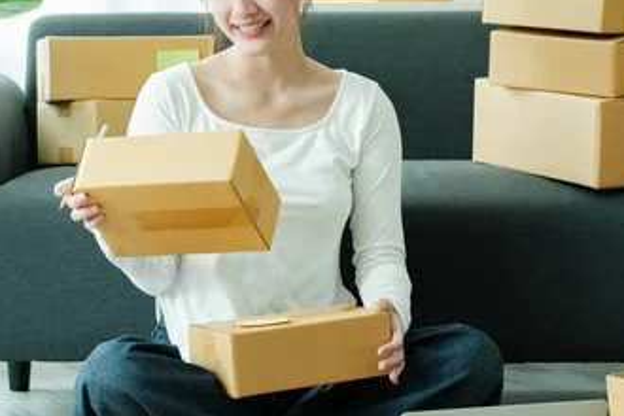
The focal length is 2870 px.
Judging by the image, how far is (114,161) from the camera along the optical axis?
3.78 m

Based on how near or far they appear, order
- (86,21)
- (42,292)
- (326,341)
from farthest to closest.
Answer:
(86,21)
(42,292)
(326,341)

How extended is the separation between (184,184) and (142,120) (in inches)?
19.9

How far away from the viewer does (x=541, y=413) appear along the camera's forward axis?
11.6 ft

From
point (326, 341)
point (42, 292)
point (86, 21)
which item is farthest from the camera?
point (86, 21)

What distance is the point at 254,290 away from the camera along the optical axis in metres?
4.10

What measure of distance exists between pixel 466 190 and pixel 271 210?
103 centimetres

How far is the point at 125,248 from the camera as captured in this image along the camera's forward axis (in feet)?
12.8

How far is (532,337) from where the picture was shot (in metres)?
4.84

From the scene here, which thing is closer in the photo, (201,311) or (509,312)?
(201,311)

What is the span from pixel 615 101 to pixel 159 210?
51.2 inches

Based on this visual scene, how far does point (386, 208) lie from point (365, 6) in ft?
5.99

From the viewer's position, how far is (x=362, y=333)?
155 inches

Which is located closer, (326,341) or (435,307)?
(326,341)

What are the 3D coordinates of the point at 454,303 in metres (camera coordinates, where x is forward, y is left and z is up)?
(4.83, -0.24, -0.16)

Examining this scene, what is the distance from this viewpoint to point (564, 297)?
190 inches

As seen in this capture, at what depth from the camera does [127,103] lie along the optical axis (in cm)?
534

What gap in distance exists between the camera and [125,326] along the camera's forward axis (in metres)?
4.82

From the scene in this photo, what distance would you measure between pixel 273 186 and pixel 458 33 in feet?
6.16

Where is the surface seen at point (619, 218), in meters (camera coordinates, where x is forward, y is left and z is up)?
(4.80, -0.52, -0.02)

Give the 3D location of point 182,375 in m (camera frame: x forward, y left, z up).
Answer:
(3.91, 0.18, -0.23)

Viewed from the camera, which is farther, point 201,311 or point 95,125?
point 95,125

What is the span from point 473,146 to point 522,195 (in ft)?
2.15
